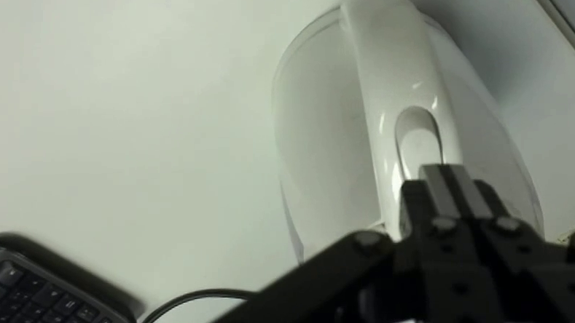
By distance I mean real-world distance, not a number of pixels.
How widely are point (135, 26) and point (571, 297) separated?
378 mm

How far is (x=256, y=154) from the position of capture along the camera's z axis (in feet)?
1.532

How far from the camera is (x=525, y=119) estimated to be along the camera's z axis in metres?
0.438

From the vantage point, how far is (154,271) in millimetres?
535

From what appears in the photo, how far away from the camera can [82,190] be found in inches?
19.18

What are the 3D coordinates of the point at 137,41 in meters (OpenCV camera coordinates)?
(-0.112, -0.091, 0.416)

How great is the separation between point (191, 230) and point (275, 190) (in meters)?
0.089

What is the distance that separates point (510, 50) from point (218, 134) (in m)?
0.249

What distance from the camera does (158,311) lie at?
56.0 cm

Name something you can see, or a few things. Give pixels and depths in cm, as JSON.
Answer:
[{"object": "oval switch", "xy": [420, 148], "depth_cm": 19.6}, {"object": "kettle", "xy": [324, 129], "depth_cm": 28.9}]

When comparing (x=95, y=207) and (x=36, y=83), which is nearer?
(x=36, y=83)

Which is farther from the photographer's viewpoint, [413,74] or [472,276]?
[413,74]

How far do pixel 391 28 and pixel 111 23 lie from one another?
0.848ft

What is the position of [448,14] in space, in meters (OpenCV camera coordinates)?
(0.124, -0.114, 0.397)

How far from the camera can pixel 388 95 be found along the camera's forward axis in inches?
8.09

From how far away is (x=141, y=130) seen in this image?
17.93 inches

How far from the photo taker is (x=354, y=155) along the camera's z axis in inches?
10.37

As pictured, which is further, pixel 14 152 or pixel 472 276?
pixel 14 152
